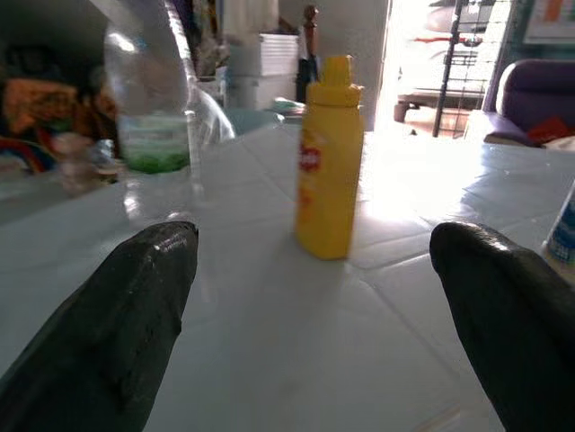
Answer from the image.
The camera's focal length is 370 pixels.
Q1. How far off is the point at (196, 213) from whoever took this picture? Reply in plain English.
A1. Looks like 361 millimeters.

Q2. Which of the point at (160, 41) and the point at (444, 216) is at the front, depth-wise? Reply in plain English.
A2. The point at (160, 41) is nearer the lens.

Q3. distance from camera to the point at (483, 221)? Reply in plain English.
A3. Roughly 361 millimeters from the viewpoint.

